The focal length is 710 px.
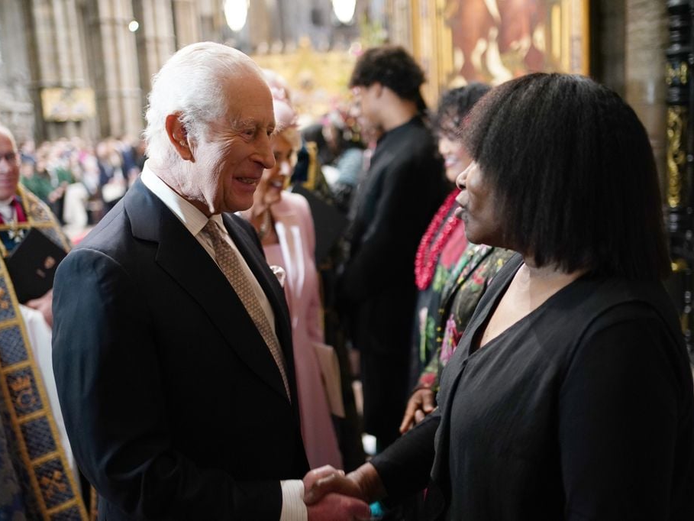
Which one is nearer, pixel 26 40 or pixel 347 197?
pixel 347 197

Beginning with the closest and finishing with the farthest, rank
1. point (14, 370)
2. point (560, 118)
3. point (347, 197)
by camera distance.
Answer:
point (560, 118)
point (14, 370)
point (347, 197)

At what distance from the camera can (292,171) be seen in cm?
336

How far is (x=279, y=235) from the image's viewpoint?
2769mm

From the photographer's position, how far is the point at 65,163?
15144mm

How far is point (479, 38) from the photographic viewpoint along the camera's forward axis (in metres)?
6.75

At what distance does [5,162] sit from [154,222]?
1769mm

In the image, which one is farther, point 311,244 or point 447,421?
point 311,244

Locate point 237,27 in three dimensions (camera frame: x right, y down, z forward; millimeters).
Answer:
(-2803, -5930, 18114)

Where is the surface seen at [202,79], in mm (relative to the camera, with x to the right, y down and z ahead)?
(-304, -380, 1495)

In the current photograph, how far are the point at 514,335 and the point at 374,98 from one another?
2548mm

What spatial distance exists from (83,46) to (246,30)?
14851 millimetres

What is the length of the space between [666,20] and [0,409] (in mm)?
4177

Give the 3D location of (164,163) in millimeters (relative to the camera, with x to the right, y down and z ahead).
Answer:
(-409, -216, 1593)

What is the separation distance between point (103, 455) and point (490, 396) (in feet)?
2.53

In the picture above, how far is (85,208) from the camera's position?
13888 millimetres

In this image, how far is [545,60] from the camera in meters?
5.24

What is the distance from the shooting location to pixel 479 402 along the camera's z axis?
1.22 metres

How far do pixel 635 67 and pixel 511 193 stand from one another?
3819mm

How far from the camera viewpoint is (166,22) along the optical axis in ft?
95.3

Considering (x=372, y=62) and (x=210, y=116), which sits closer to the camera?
(x=210, y=116)

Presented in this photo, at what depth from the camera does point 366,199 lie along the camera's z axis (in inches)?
135

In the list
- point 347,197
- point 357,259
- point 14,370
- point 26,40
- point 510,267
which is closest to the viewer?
point 510,267
